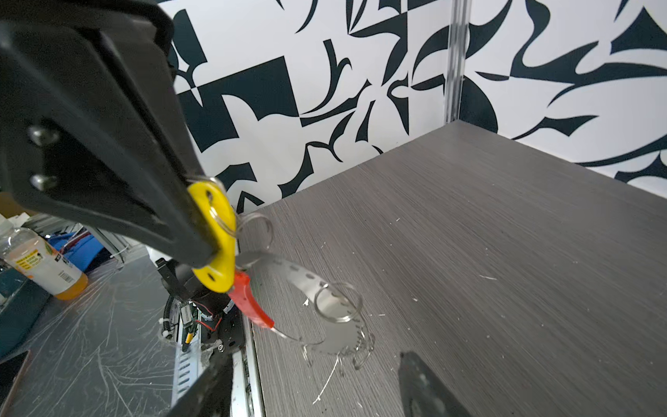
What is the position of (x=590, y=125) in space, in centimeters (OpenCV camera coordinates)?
(51.1, -15.4, 55.7)

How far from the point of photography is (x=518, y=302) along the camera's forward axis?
380 millimetres

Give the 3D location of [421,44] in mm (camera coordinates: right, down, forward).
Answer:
(235, -411, 725)

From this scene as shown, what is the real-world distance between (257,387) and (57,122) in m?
0.39

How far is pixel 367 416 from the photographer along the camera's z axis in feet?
1.02

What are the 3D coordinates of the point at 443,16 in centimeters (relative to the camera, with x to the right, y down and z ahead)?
(28.6, -47.1, 71.2)

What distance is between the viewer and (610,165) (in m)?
0.55

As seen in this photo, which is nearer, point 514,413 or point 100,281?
point 514,413

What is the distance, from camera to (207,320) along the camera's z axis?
42.9 centimetres

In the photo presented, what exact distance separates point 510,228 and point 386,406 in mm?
354

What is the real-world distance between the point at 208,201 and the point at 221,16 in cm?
59.0

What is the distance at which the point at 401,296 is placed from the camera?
418 mm

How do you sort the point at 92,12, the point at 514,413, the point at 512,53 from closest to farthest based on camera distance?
1. the point at 92,12
2. the point at 514,413
3. the point at 512,53

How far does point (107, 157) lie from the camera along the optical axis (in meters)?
0.08

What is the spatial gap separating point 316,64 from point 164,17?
0.58 metres

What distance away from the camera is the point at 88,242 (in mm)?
656

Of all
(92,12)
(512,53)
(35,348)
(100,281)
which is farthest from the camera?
(512,53)

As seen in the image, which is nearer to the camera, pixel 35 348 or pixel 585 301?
pixel 585 301

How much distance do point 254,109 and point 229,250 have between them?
1.990 feet

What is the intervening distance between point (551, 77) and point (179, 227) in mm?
766

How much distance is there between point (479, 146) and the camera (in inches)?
27.26

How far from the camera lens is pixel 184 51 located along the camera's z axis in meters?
0.52

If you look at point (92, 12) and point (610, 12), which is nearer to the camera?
point (92, 12)
